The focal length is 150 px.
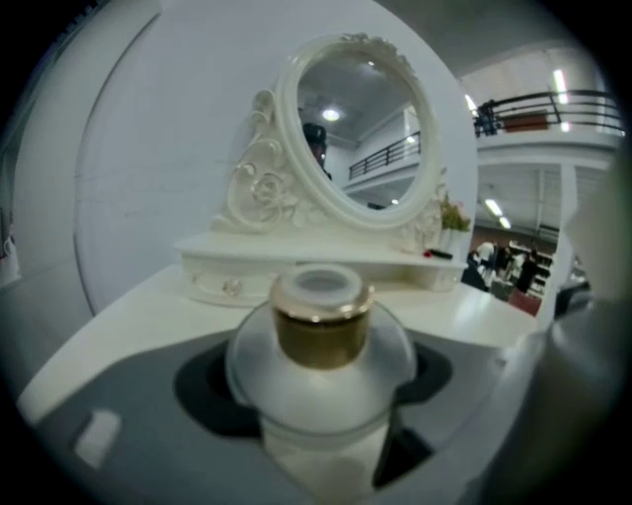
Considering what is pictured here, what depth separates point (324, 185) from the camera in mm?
295

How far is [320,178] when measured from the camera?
288 mm

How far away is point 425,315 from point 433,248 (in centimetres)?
31.5

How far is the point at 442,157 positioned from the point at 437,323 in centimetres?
53.7

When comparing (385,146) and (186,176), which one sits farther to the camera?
(385,146)

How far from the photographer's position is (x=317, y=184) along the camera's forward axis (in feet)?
0.957

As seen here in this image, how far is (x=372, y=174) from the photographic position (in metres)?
3.535

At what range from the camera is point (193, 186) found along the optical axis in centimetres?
26.2

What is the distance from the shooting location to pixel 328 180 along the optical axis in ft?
0.973

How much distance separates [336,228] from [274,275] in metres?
0.191

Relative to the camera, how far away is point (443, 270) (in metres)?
0.332

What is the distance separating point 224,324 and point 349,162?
484.3 cm

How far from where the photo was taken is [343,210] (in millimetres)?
321

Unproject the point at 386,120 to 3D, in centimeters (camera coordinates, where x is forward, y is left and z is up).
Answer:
(302.0, -188.1, 357.3)

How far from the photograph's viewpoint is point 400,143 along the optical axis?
9.208 ft

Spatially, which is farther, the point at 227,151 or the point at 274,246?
the point at 227,151

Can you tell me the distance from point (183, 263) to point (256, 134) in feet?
0.894

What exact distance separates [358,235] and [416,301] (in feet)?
0.670

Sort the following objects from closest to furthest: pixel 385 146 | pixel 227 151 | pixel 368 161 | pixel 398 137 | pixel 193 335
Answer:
1. pixel 193 335
2. pixel 227 151
3. pixel 398 137
4. pixel 385 146
5. pixel 368 161

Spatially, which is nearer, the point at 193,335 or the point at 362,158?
the point at 193,335

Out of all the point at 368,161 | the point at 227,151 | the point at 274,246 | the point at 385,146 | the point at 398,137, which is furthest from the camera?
the point at 368,161

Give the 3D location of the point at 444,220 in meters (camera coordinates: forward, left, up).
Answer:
(0.458, -0.486, 0.123)

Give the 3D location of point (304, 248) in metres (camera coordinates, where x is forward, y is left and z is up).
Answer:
(0.260, 0.021, 0.008)
